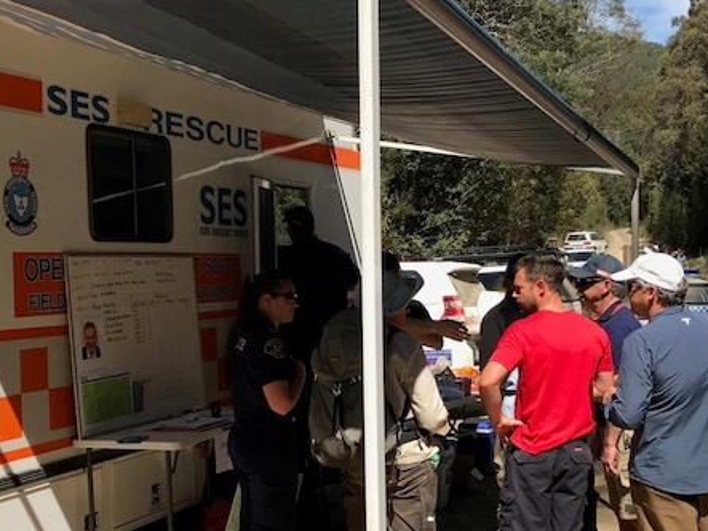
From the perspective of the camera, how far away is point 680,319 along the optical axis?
13.6 feet

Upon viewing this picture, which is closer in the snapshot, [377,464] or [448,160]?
[377,464]

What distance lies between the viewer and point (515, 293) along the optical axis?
466 cm

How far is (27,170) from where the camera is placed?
4574mm

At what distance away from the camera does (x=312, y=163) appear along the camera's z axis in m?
7.28

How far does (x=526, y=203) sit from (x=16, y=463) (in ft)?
87.3

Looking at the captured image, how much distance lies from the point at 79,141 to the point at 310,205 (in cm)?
261

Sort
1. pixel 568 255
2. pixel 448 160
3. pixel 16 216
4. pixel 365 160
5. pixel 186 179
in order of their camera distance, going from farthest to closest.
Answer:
pixel 448 160 > pixel 568 255 > pixel 186 179 > pixel 16 216 > pixel 365 160

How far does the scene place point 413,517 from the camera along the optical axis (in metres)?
4.15

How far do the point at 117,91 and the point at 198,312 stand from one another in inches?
53.5

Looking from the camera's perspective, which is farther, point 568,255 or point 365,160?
point 568,255

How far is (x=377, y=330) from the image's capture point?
10.5 feet

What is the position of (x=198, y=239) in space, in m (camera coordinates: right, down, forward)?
(-0.91, -0.15, 5.83)

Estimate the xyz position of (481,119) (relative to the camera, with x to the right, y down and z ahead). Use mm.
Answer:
(809, -923, 6362)

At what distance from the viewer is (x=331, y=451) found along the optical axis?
13.6 ft

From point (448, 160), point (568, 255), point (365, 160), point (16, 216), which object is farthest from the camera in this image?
point (448, 160)

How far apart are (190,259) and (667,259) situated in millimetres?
2714

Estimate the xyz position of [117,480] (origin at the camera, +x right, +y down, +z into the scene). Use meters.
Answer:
(-1.19, 1.08, 4.97)

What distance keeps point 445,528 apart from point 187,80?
10.9 feet

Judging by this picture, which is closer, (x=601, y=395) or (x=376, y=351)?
(x=376, y=351)

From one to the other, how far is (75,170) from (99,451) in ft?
4.54

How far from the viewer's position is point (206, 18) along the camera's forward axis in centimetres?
398

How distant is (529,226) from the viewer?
31.0 m
